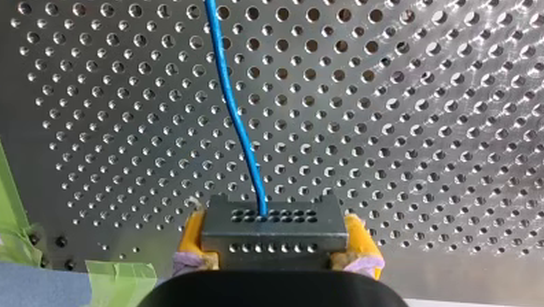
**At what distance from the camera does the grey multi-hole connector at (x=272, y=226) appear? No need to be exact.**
12 centimeters.

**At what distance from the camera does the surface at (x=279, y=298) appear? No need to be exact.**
7 centimeters.

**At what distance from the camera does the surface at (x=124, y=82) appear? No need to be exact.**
31 centimeters.

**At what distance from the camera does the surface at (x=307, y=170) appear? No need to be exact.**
33 centimeters.

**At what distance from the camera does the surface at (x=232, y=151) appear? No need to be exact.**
33 centimeters.

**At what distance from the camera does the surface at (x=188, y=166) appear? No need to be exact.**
34 centimeters.

